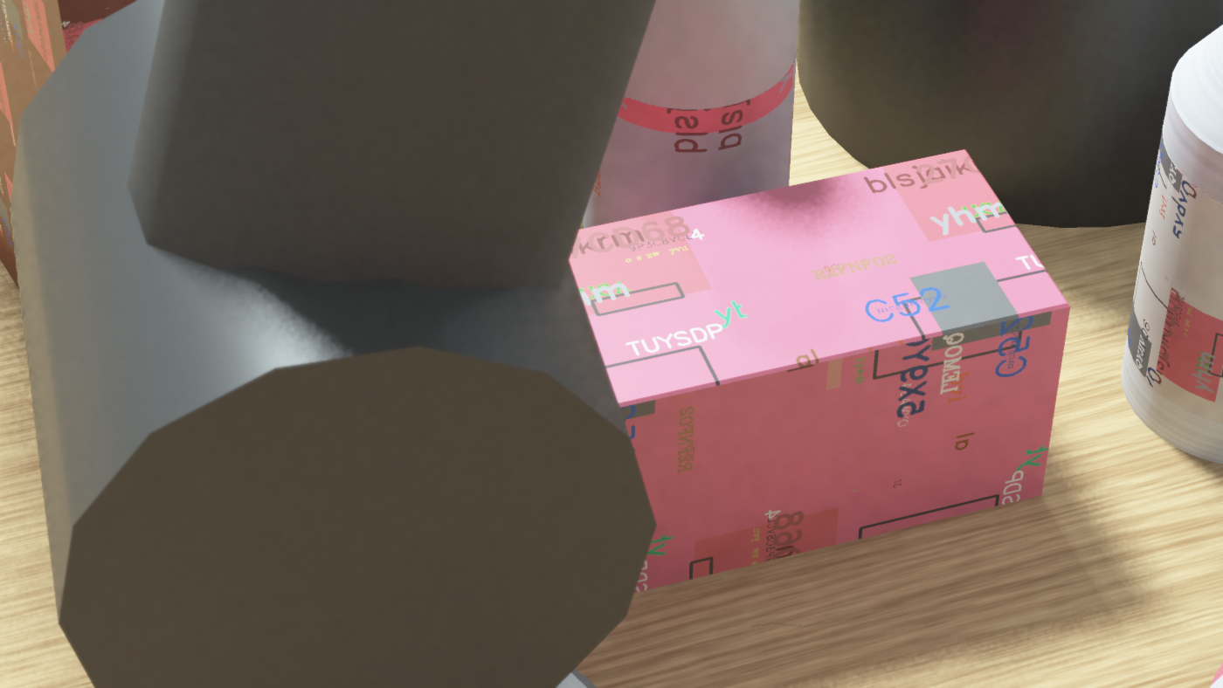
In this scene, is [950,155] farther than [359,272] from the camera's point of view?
Yes

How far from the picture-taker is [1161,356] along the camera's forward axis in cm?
75.8

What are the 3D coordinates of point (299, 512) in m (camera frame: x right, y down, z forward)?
(-0.054, 0.029, 0.475)

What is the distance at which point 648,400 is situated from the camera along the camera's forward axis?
683 mm

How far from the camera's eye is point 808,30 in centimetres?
86.9

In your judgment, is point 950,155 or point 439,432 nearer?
point 439,432

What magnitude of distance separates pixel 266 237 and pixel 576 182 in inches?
2.17

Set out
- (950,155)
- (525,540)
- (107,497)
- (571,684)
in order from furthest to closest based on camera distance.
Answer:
1. (950,155)
2. (571,684)
3. (525,540)
4. (107,497)

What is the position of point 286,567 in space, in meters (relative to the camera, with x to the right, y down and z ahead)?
(-0.057, 0.039, 0.484)

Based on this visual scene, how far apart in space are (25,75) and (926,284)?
23.9cm

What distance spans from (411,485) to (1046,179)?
396 millimetres

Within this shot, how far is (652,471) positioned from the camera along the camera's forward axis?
27.55 inches

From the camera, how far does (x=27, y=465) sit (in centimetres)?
76.5

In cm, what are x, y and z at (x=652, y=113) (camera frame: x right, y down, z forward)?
(1.1, -6.3, 74.6)

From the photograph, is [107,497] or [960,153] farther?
[960,153]

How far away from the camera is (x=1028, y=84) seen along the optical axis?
0.805 metres

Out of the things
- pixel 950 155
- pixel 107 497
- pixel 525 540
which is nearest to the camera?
pixel 107 497

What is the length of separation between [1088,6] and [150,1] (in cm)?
33.7

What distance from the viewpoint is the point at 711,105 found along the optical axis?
742mm

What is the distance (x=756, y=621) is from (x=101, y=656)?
0.882ft

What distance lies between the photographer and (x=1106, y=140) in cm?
81.7

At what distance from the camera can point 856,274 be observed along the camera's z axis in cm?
71.7

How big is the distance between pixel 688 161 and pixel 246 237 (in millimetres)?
301
